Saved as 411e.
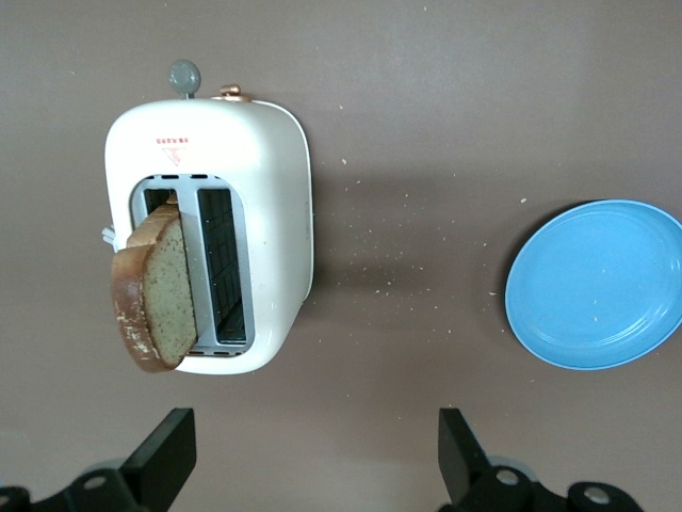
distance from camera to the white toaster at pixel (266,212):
30.4 centimeters
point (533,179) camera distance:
43.4 centimeters
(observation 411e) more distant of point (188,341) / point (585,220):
Point (585,220)
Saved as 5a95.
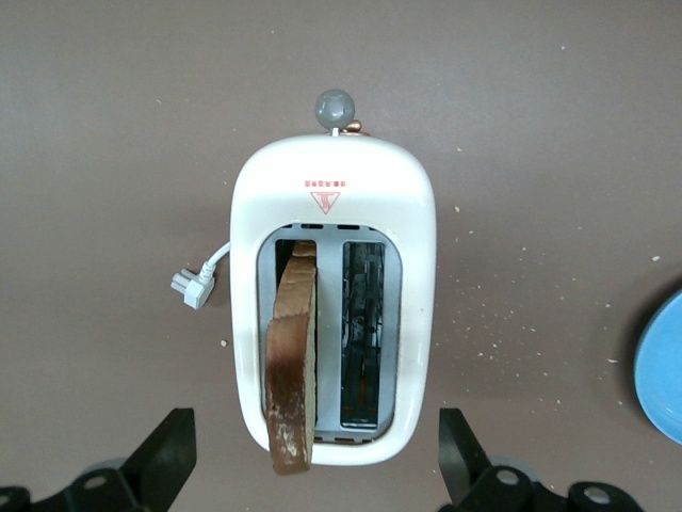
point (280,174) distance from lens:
23.9 centimeters
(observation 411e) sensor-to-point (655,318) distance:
46.1 centimeters
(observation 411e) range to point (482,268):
47.1 centimeters
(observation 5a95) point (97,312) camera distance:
45.2 centimeters
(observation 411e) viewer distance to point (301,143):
40.3 centimeters
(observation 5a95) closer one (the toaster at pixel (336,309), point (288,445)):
Point (288,445)
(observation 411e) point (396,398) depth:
53.7 centimeters
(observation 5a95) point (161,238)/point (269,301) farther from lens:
Point (161,238)
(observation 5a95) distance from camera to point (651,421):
43.4 centimeters
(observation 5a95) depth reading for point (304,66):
37.6 centimeters
